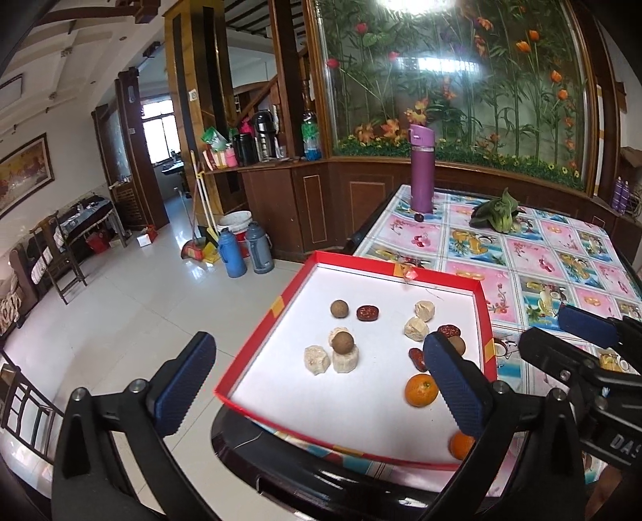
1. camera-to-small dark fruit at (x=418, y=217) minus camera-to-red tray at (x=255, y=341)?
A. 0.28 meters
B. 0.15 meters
A
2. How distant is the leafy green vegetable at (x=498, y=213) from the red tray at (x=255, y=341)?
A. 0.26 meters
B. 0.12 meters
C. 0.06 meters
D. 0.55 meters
D
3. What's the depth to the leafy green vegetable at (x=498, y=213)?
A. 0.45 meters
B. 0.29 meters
A
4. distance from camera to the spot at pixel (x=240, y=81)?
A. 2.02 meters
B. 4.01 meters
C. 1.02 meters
B
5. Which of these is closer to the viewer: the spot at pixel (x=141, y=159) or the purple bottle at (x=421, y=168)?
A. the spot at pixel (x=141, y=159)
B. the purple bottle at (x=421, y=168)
B
